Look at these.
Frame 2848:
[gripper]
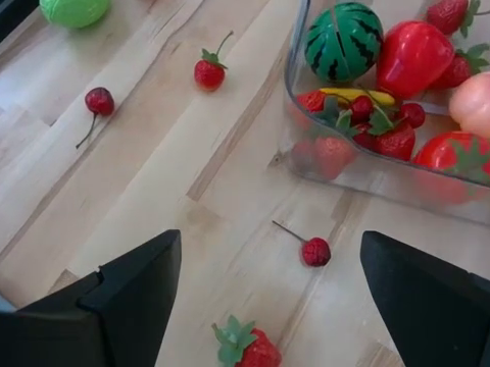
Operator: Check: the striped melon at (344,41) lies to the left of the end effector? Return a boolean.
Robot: false
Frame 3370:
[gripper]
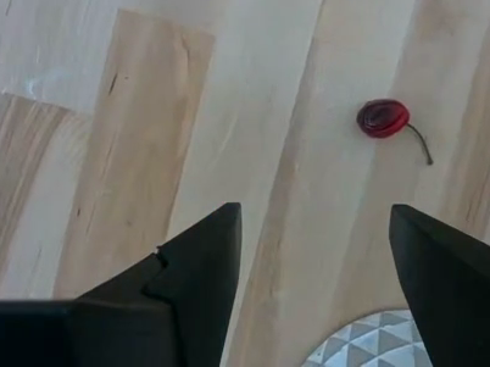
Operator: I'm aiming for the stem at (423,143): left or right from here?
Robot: right
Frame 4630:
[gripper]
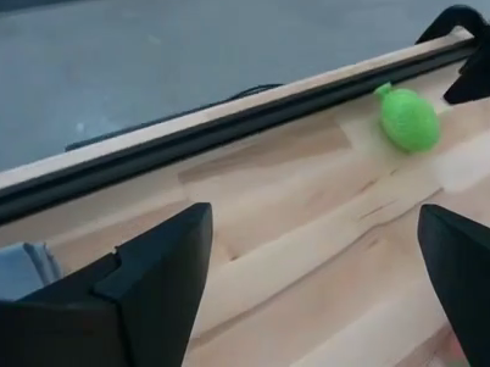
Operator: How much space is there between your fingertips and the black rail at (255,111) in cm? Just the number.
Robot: 27.3
